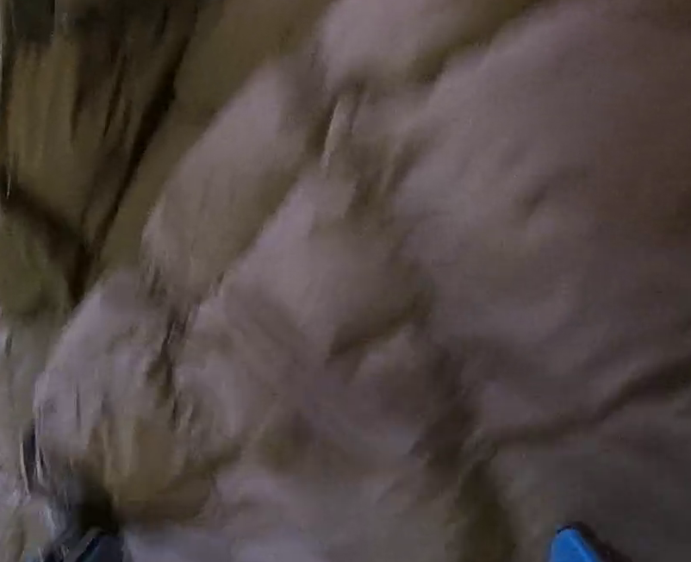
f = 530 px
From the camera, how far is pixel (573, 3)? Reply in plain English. I'd say 11.8 centimeters.
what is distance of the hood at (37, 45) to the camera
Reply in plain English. Approximately 22.1 centimeters.
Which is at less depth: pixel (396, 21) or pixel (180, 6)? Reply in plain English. Pretty sure it's pixel (396, 21).
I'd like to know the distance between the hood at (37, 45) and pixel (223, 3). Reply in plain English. It's about 9.7 centimeters.
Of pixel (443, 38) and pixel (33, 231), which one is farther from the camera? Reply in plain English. Pixel (33, 231) sits farther back.
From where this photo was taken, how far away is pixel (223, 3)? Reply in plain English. Roughly 23.2 centimeters.
